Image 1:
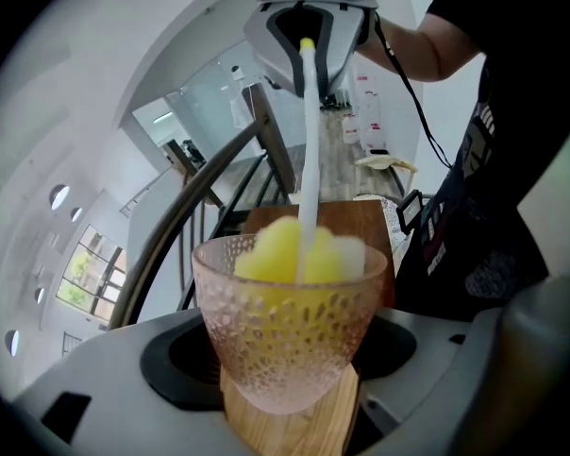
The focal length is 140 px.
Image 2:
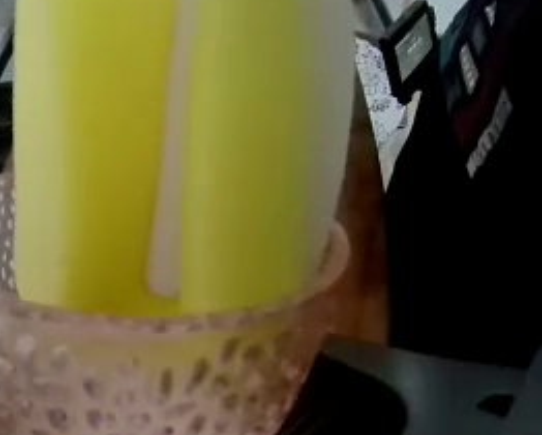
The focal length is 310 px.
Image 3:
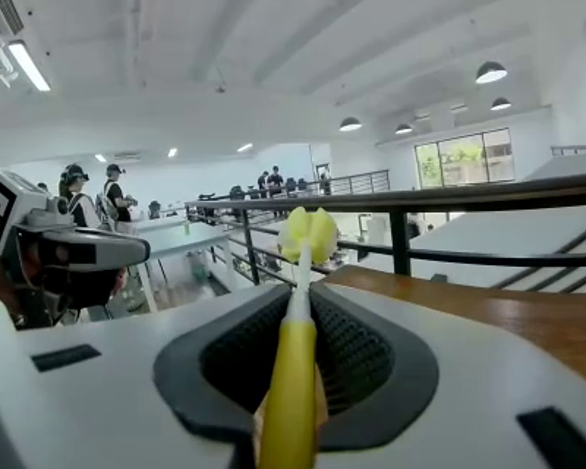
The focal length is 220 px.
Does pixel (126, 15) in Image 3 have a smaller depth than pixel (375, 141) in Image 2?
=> no
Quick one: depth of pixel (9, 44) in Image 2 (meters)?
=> 0.45 m
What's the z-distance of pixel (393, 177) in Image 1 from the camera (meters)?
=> 1.63 m
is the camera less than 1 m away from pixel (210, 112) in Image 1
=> no
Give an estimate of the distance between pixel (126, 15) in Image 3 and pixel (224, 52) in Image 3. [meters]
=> 1.96 m
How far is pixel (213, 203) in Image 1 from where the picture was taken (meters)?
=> 2.29 m
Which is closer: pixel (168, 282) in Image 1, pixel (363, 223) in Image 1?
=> pixel (363, 223) in Image 1
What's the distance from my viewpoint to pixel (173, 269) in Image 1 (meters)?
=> 1.62 m
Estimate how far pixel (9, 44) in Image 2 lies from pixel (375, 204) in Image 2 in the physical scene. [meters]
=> 0.77 m
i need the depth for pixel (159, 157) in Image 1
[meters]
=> 2.07 m
